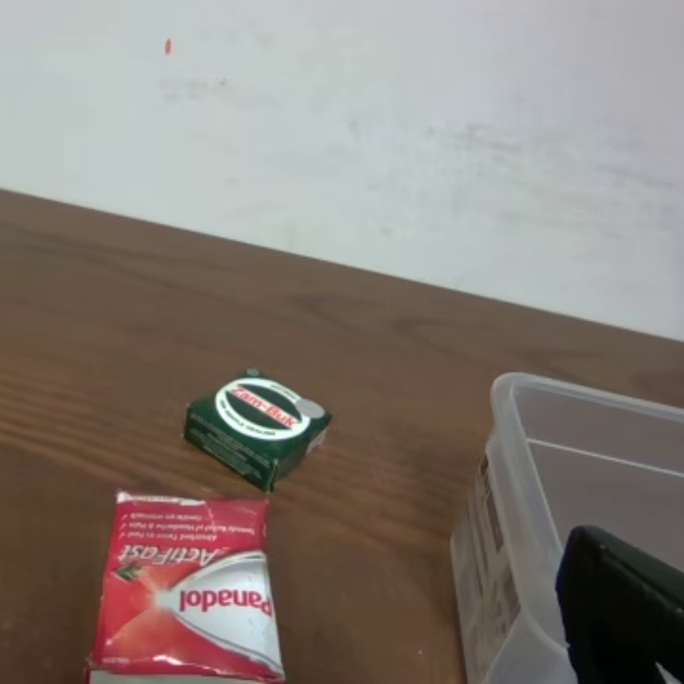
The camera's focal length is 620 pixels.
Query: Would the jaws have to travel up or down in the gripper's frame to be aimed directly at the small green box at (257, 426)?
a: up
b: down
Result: b
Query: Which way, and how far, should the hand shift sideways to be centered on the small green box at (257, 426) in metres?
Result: Right: 0.003 m.
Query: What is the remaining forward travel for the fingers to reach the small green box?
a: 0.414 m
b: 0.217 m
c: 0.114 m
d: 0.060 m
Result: b
